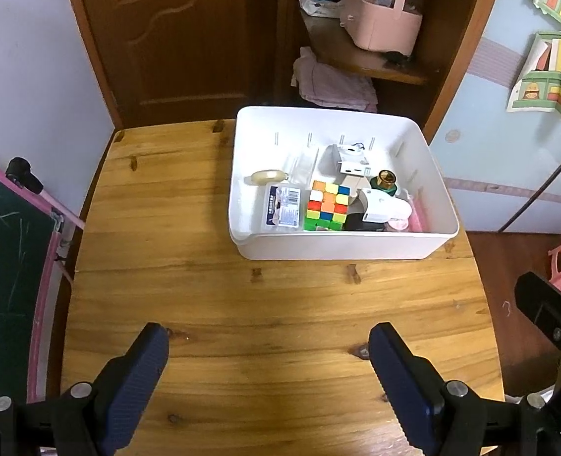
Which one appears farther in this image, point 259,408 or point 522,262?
point 522,262

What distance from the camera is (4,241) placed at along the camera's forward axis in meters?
0.42

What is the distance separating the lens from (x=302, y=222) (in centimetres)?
43.2

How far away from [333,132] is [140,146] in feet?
1.20

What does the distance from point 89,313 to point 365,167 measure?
47.3 centimetres

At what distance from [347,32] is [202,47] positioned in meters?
0.65

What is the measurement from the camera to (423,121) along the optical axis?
73.2cm

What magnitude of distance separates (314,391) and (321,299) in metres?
0.12

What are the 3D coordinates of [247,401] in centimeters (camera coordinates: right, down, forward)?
(-3.8, 21.0, 32.6)

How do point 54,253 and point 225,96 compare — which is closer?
point 54,253

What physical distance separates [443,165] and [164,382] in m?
0.98

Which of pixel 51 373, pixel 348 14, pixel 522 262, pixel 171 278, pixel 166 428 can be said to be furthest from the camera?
pixel 522 262

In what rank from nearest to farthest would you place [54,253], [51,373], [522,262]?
[54,253], [51,373], [522,262]

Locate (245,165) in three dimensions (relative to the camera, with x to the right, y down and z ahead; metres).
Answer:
(-0.060, -0.107, 0.512)

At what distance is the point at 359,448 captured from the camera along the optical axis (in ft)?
0.98

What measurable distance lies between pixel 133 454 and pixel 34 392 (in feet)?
1.11

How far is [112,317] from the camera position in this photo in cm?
36.7

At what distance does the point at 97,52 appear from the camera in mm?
1023

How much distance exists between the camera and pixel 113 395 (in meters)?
0.07

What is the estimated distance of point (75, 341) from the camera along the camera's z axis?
0.34 m

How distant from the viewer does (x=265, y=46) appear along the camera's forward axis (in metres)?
1.15

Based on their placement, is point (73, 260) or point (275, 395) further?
point (73, 260)

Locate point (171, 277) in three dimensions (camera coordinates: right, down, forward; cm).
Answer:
(-15.3, 6.8, 40.5)
